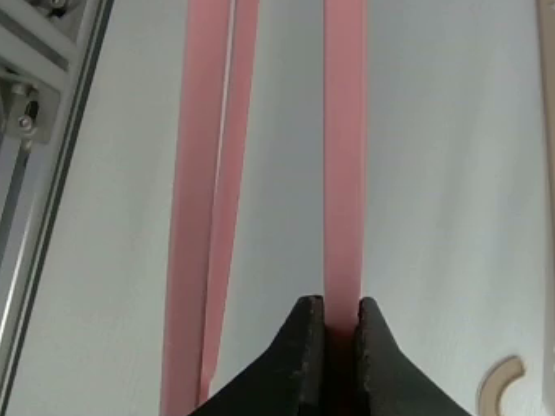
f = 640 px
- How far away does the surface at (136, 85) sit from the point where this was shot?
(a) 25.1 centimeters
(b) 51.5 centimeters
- (b) 51.5 centimeters
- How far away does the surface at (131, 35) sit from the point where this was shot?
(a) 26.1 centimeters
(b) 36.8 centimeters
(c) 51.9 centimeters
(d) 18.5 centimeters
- (c) 51.9 centimeters
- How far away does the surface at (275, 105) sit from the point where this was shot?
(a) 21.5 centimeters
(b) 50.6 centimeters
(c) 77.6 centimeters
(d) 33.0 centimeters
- (b) 50.6 centimeters
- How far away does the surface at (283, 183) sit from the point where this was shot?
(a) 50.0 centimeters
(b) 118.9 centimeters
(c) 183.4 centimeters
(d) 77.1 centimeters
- (a) 50.0 centimeters
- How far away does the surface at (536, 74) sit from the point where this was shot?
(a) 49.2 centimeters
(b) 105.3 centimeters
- (a) 49.2 centimeters
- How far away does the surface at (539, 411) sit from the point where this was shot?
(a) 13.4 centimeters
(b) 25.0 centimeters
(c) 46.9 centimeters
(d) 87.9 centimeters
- (c) 46.9 centimeters
